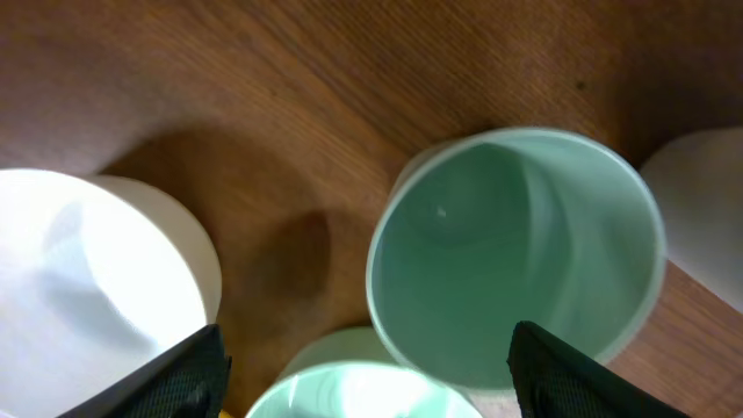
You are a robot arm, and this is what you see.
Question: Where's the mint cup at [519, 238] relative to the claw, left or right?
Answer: That's right.

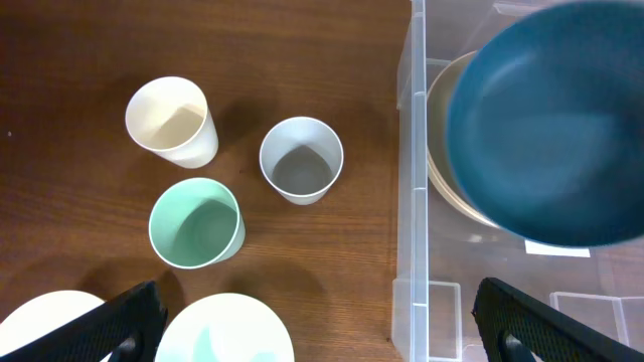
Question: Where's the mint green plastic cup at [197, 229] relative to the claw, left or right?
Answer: That's left.

